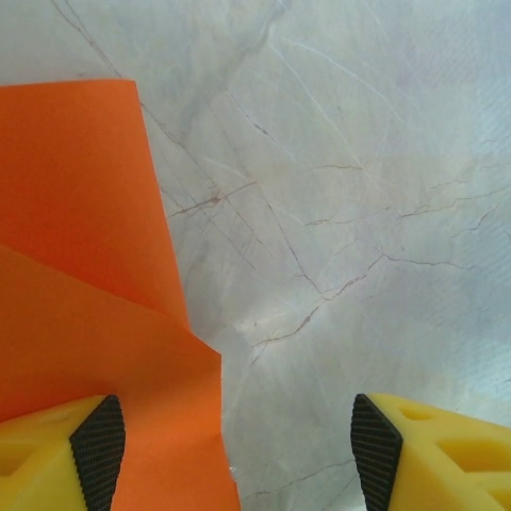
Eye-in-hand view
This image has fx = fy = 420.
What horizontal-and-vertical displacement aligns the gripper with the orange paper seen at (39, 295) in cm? 3.6 to the left; 3.2 up
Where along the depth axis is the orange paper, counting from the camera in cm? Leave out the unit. 7.8
